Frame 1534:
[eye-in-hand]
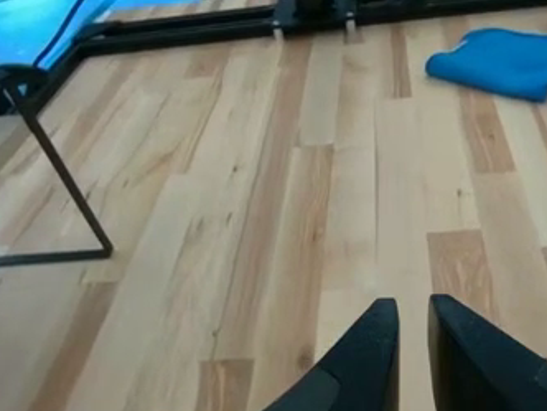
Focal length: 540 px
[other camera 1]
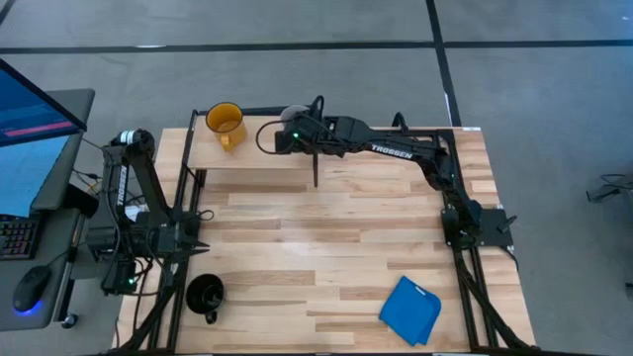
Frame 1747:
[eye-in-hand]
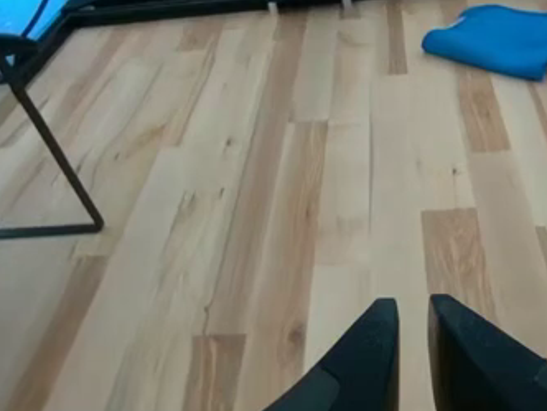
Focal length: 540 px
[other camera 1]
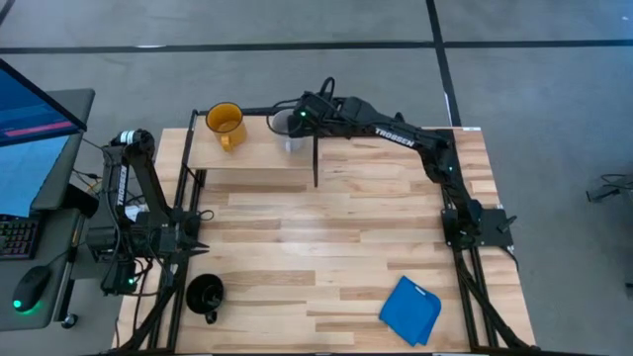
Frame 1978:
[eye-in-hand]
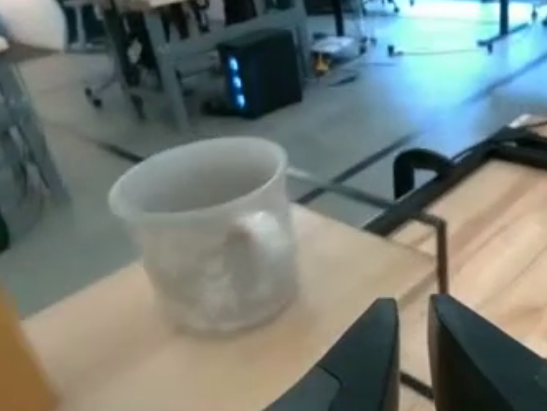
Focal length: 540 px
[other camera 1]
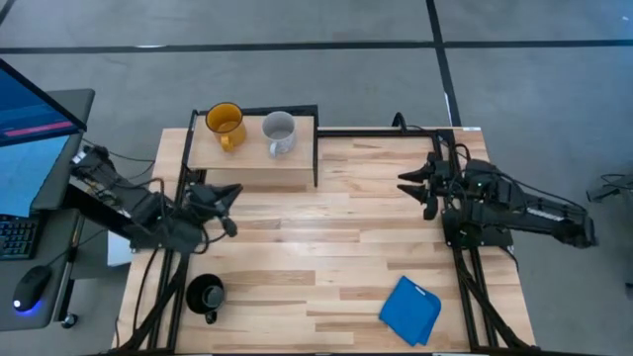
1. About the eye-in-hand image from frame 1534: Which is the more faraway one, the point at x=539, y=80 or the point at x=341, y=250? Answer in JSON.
{"result": "point at x=539, y=80"}
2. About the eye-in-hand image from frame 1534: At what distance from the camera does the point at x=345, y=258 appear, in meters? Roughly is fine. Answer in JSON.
{"result_m": 0.45}
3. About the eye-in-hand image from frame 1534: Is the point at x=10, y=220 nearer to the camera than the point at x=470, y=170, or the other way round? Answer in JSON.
{"result": "point at x=470, y=170"}
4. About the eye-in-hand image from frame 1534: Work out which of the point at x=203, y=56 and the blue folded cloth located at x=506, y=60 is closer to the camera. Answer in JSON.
{"result": "blue folded cloth located at x=506, y=60"}
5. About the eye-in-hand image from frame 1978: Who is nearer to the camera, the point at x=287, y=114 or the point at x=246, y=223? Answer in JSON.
{"result": "point at x=246, y=223"}
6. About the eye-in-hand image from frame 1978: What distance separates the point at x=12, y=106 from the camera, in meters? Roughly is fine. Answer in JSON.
{"result_m": 3.09}
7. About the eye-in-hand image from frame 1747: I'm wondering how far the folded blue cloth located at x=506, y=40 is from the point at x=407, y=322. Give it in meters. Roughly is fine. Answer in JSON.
{"result_m": 0.41}
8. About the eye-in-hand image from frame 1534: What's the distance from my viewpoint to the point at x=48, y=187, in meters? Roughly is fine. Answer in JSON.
{"result_m": 0.64}
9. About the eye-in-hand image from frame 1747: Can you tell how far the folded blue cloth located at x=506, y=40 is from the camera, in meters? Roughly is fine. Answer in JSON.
{"result_m": 0.61}
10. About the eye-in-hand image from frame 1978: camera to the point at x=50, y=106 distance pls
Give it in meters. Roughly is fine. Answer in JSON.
{"result_m": 4.99}
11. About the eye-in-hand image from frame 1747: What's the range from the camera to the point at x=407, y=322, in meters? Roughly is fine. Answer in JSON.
{"result_m": 0.37}
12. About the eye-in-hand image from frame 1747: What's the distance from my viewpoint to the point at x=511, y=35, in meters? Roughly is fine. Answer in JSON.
{"result_m": 0.62}
